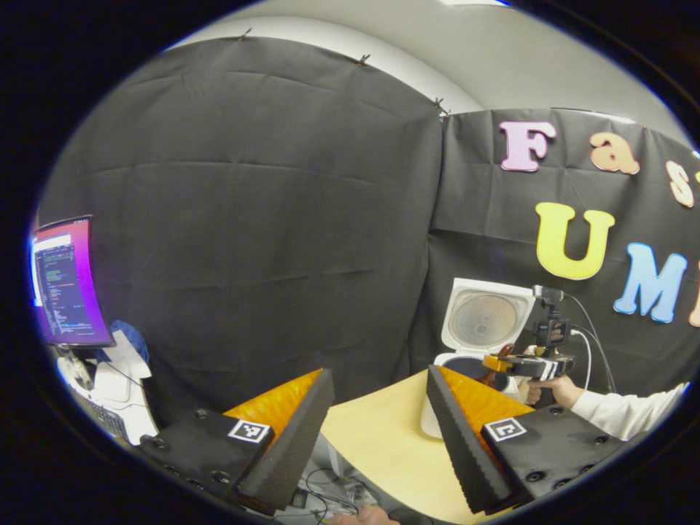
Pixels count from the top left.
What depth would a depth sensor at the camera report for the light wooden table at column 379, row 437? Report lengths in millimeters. It's 455 mm away.
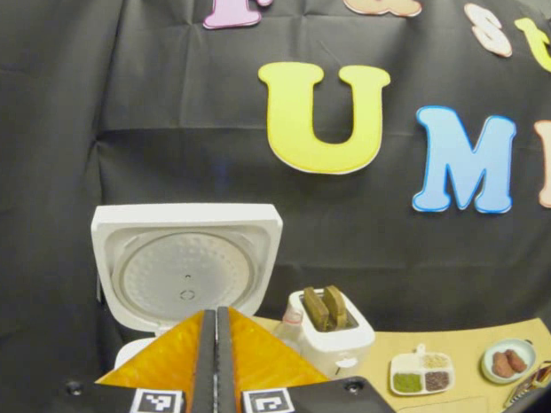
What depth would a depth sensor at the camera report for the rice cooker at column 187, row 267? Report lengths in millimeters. It's 386 mm away.
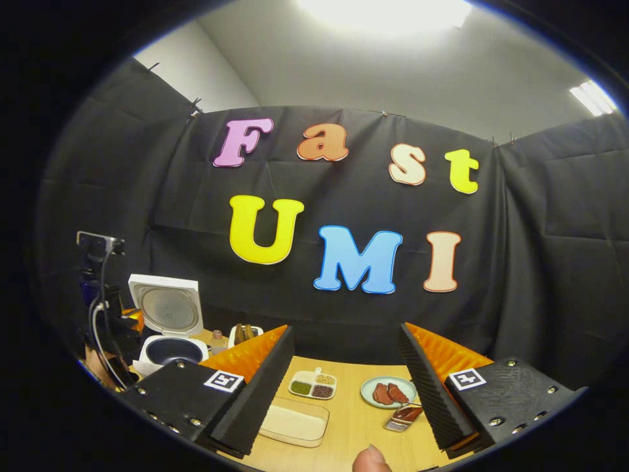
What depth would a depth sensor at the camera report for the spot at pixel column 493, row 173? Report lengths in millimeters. It's 774 mm away.
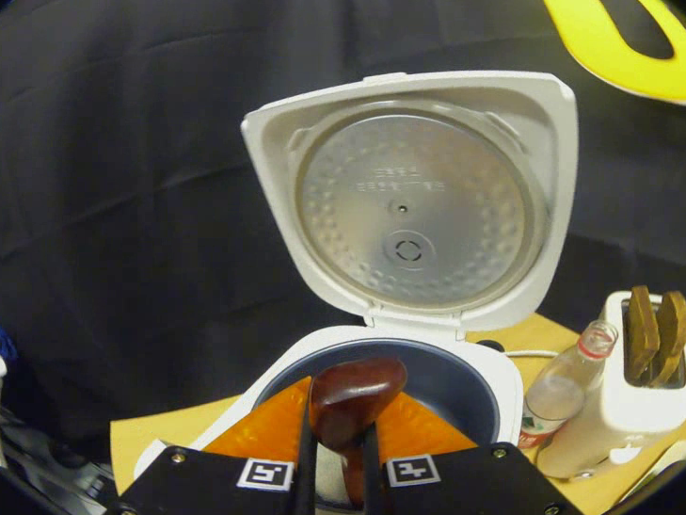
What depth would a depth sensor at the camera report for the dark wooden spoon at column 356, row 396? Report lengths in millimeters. It's 84 mm away.
